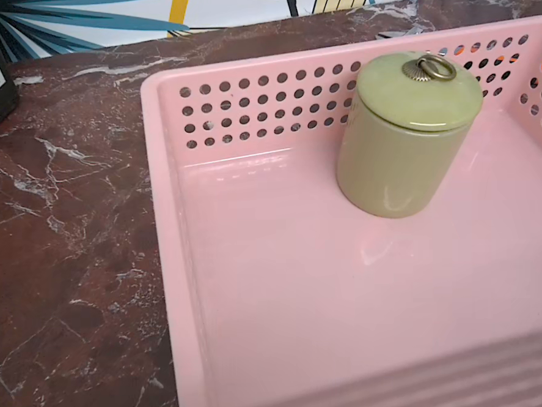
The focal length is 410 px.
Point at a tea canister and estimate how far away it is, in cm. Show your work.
Position in the image: (418, 98)
Endpoints: (352, 106), (452, 160)
Span in pixels = sqrt((452 - 352)^2 + (160 - 106)^2) = 114 px
Actual span ≈ 7.3 cm
Depth = focal length * actual span / span in pixels = 410 * 7.3 / 114 = 26.3 cm
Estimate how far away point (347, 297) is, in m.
0.276
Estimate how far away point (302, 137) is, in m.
0.354
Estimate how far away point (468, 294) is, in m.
0.278
